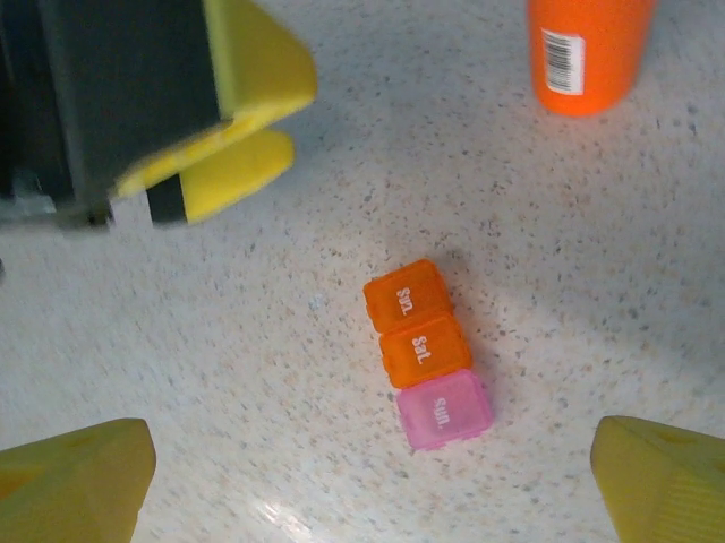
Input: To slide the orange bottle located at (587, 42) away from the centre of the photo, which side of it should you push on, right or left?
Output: Left.
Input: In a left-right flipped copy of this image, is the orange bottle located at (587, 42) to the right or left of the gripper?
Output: Left.
